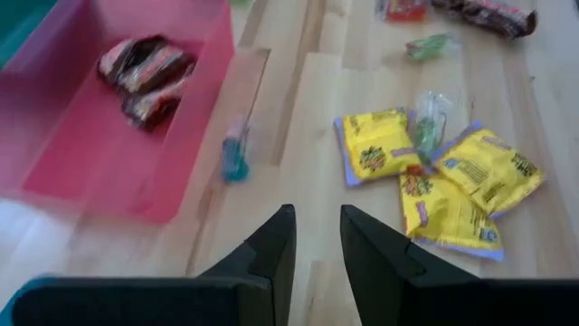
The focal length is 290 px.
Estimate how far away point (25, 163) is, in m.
0.295
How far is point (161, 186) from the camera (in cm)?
23.0
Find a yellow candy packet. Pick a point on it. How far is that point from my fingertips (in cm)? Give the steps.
Where the fingertips would meet: pixel (319, 217), depth ≈ 11.0 cm
Yellow candy packet: pixel (381, 149), depth ≈ 26.4 cm
Forward = object depth - fingertip depth = 26.4 - 11.0 = 15.4 cm
Right of the fingertips ≈ 7.0 cm
Down from the fingertips ≈ -3.4 cm
Distance = √(forward² + right² + down²) = √(15.4² + 7.0² + (-3.4)²) = 17.3 cm
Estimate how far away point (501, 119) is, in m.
0.292
